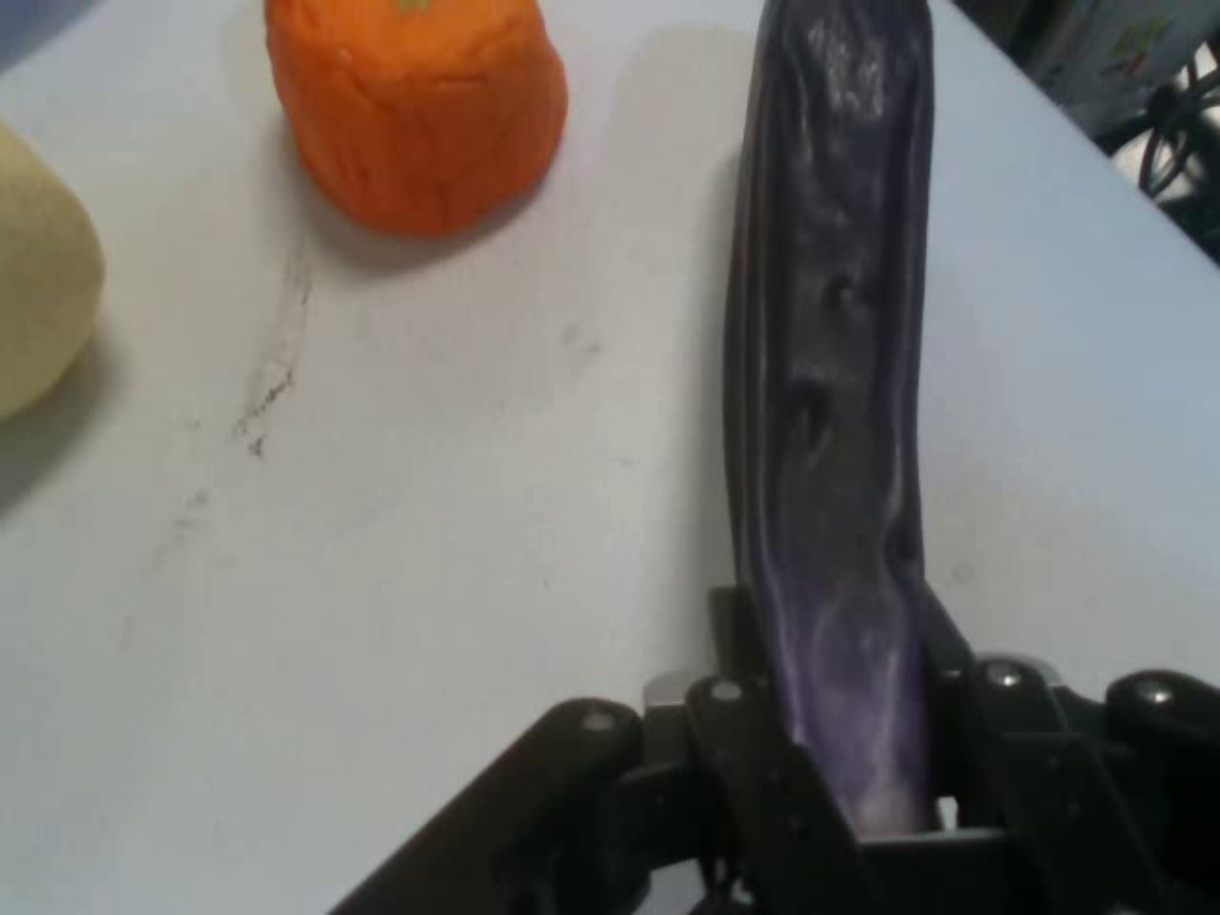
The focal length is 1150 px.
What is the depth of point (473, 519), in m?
0.24
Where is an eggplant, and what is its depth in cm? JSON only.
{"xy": [839, 439], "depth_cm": 17.4}
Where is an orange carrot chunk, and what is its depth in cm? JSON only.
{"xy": [416, 105], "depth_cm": 23.4}
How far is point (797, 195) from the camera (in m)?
0.18
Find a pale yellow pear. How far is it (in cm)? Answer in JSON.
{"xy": [29, 286], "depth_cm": 20.8}
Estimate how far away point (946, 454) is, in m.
0.26
